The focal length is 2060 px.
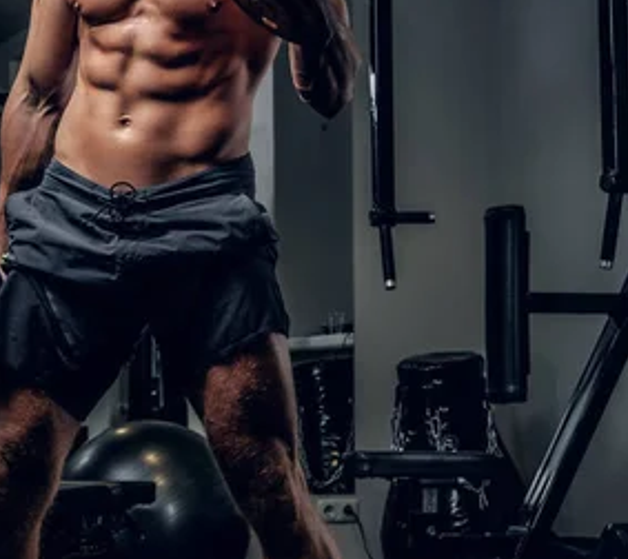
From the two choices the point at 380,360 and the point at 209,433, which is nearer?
the point at 209,433

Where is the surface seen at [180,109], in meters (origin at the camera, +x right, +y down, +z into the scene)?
(-0.18, -0.23, 2.78)

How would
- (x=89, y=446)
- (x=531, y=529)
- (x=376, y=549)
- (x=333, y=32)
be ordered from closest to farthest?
(x=333, y=32), (x=531, y=529), (x=89, y=446), (x=376, y=549)

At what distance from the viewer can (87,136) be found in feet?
9.19

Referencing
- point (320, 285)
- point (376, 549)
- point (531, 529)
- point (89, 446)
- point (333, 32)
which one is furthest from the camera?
point (320, 285)

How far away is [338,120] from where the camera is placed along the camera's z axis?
27.3 feet

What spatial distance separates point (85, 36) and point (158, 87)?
0.14 meters

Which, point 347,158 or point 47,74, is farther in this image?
point 347,158

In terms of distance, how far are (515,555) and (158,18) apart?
1838 mm

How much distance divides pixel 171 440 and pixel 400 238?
172 cm

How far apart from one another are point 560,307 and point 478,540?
1.77 ft

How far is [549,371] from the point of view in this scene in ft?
20.6

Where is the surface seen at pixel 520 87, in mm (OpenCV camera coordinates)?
(647, -603, 6475)

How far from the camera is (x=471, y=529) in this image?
5447mm

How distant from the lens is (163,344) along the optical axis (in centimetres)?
282

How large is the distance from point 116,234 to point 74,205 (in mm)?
78

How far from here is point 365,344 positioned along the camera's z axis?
21.3ft

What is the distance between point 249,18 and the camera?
2749mm

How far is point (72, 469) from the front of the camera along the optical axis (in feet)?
16.4

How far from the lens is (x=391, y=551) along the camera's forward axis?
5373 mm

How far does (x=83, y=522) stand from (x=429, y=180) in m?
2.22

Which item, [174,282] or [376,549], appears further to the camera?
[376,549]

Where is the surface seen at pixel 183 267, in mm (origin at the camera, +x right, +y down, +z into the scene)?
(-175, -16, 2741)
